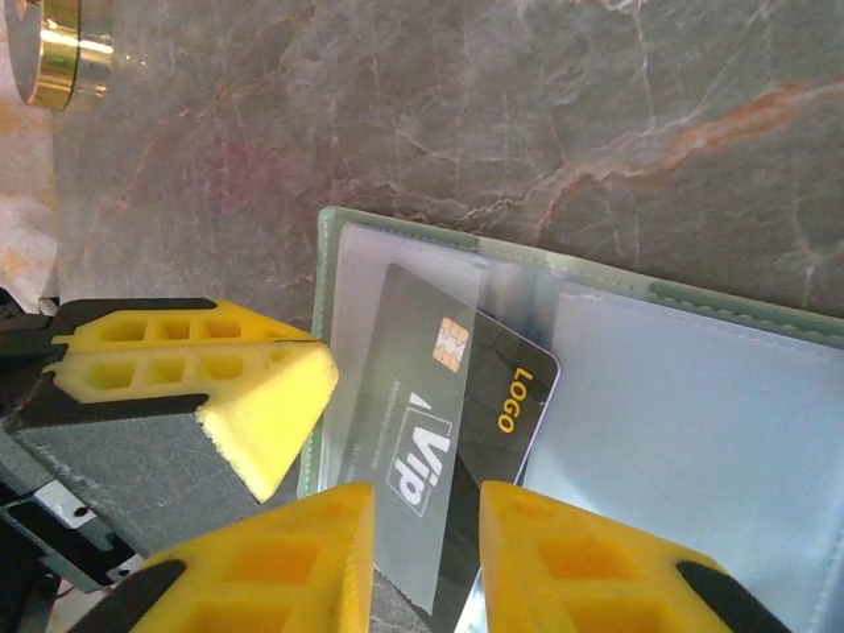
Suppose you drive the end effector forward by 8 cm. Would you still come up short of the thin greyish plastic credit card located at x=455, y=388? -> no
